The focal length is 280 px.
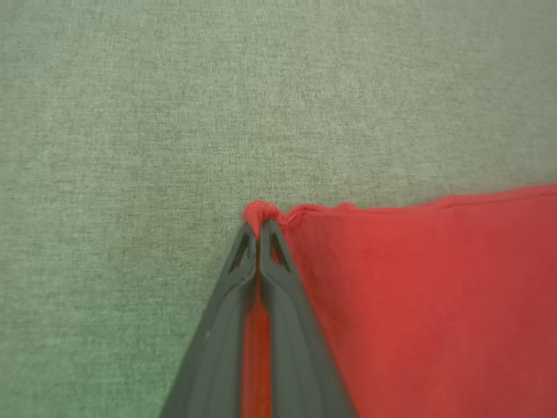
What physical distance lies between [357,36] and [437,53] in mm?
49

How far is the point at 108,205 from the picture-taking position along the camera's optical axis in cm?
9.8

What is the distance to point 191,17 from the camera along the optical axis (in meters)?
0.14

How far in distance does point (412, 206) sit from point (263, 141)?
2.69 inches

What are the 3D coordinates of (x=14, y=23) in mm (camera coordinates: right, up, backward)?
(-123, 87, -118)

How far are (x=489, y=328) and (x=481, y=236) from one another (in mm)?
37

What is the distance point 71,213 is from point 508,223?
0.18 m

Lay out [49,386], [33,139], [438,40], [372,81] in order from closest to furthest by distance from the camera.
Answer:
[49,386] < [33,139] < [372,81] < [438,40]

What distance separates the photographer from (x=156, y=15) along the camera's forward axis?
133 mm

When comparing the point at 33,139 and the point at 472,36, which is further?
the point at 472,36

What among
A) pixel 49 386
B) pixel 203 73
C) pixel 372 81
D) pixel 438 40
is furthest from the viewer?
pixel 438 40

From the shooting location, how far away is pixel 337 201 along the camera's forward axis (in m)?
0.12

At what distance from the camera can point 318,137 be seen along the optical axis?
0.417 ft

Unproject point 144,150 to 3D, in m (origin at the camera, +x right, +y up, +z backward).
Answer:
(-0.053, 0.023, -0.108)

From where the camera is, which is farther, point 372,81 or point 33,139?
point 372,81

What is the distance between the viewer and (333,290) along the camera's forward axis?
104mm

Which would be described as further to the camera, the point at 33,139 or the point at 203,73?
the point at 203,73

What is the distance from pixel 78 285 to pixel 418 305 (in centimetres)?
12.3

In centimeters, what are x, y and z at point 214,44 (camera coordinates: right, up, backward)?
(-3.0, 7.8, -13.3)

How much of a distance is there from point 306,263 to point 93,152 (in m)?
0.09

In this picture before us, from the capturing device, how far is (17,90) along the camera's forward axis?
10.7 cm

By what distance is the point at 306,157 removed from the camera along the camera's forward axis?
4.81 inches

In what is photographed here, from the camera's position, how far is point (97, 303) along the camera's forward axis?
88 mm
